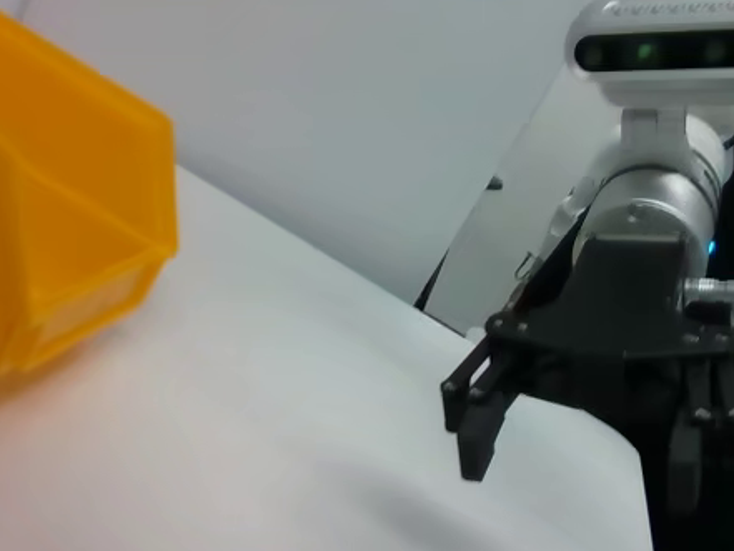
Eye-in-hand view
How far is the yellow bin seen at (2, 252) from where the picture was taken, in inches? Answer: 16 inches.
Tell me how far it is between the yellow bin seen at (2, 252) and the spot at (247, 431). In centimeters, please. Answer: 17 centimeters.
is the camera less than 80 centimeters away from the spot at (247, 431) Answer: Yep.
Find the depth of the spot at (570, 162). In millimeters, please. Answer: 2479 millimeters.
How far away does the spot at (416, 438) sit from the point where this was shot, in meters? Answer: 0.62 meters.
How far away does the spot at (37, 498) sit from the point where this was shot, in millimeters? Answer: 409 millimeters.
